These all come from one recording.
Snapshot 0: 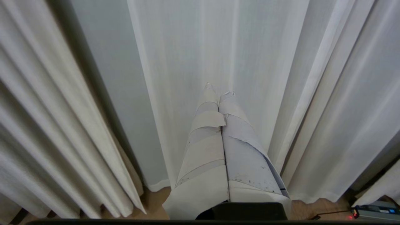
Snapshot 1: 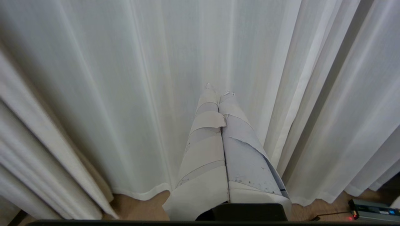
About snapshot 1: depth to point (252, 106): 684 millimetres
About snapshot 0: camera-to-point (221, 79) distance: 628 millimetres
